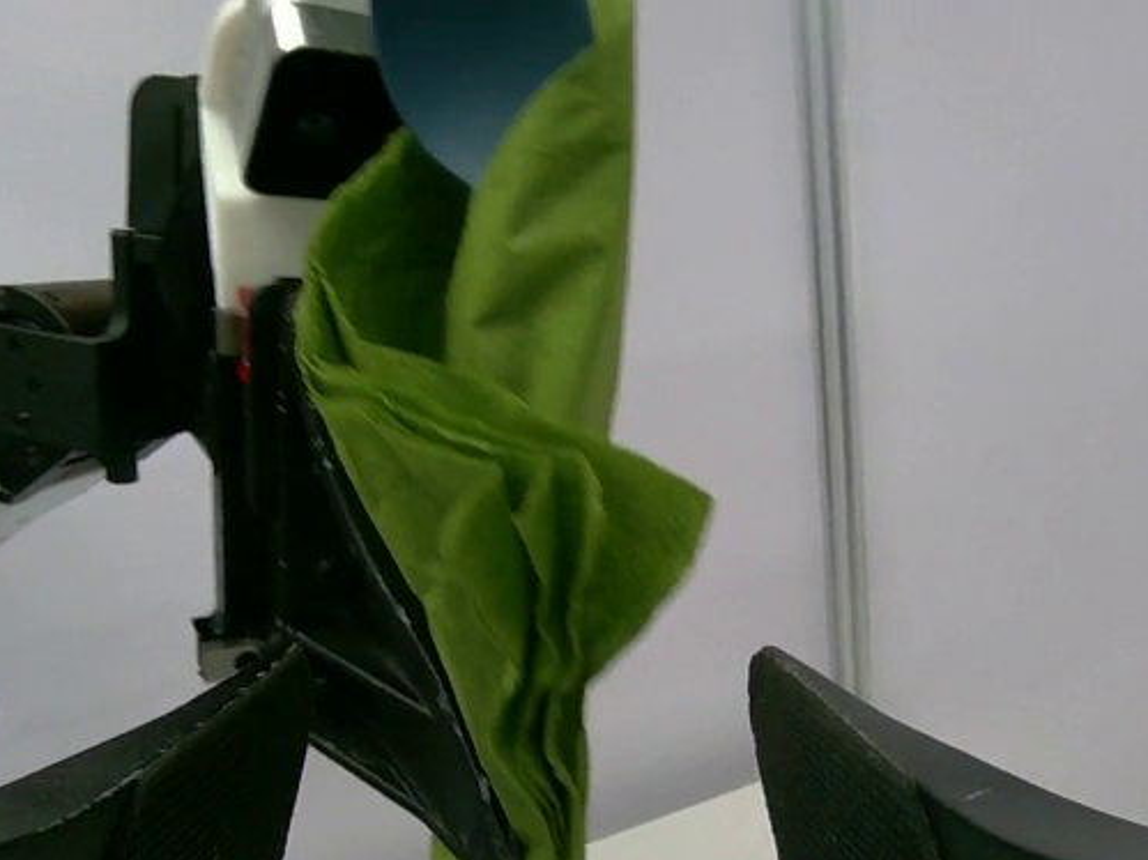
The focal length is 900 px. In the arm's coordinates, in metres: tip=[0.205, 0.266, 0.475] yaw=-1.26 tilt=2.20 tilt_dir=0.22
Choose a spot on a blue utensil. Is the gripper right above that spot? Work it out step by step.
Blue utensil: pixel (479, 65)
Where the gripper would land: (532, 658)
Gap right in the image ≈ 0.005 m (as if seen from straight overhead; perspective puts the point's pixel left of the landing spot)
Gap up in the image ≈ 0.011 m
Image right, in the arm's axes = (cos(yaw), sin(yaw)) = (cos(-1.26), sin(-1.26)) = (0.306, -0.952)
Image up, in the arm's axes = (-sin(yaw), cos(yaw)) = (0.952, 0.306)
Move = gap right · image right + gap up · image up = 0.005 · (0.306, -0.952) + 0.011 · (0.952, 0.306) = (0.012, -0.001) m
Target = tip + move = (0.205, 0.266) + (0.012, -0.001) = (0.217, 0.265) m
Distance to move = √(0.012² + (-0.001)²) = 0.012 m
Lined up (within 0.02 m)? 0.012 < 0.02, so yes
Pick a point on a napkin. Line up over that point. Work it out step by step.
Napkin: pixel (507, 550)
Where the gripper would land: (532, 658)
Gap right in the image ≈ 0.000 m
Gap up in the image ≈ -0.017 m (as if seen from straight overhead; perspective puts the point's pixel above the landing spot)
Image right, in the arm's axes = (cos(yaw), sin(yaw)) = (cos(-1.26), sin(-1.26)) = (0.306, -0.952)
Image up, in the arm's axes = (-sin(yaw), cos(yaw)) = (0.952, 0.306)
Move = gap right · image right + gap up · image up = 0.000 · (0.306, -0.952) + (-0.017) · (0.952, 0.306) = (-0.016, -0.005) m
Target = tip + move = (0.205, 0.266) + (-0.016, -0.005) = (0.189, 0.261) m
Distance to move = √((-0.016)² + (-0.005)²) = 0.017 m
Lined up already (within 0.02 m)? 0.017 < 0.02, so yes
